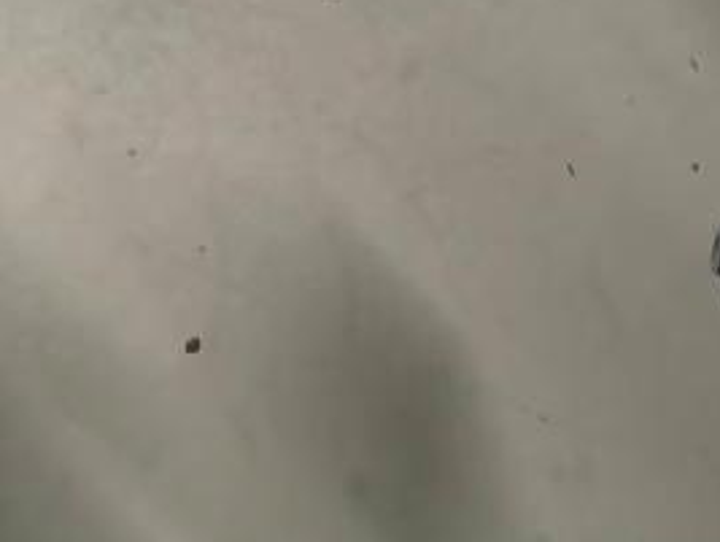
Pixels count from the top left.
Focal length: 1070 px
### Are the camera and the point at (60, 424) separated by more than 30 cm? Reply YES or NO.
NO.

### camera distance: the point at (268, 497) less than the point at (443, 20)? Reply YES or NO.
YES.

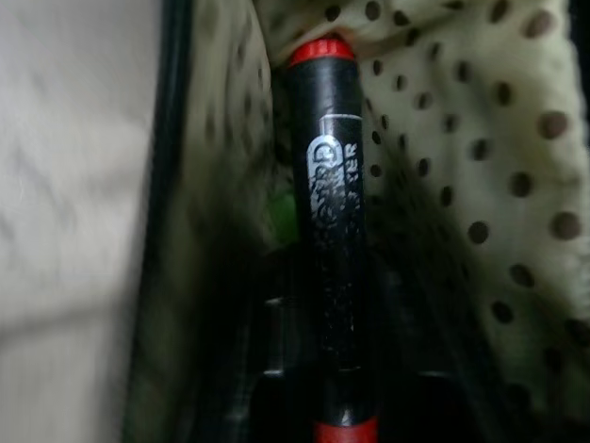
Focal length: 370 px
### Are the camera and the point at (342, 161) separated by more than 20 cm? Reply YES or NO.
NO.

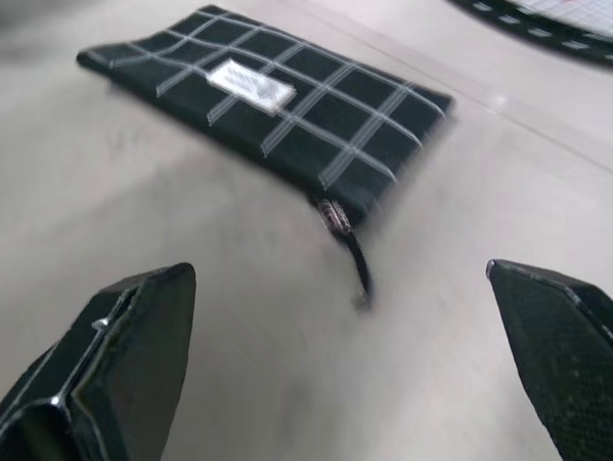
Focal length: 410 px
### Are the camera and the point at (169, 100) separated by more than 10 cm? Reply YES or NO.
YES.

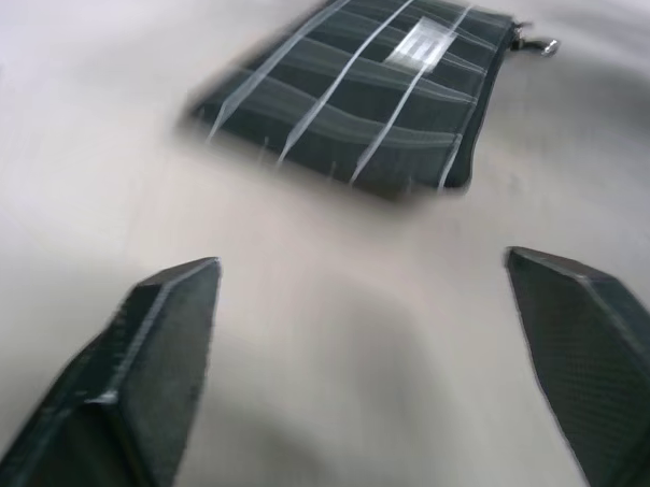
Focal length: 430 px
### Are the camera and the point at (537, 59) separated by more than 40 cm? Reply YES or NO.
NO.

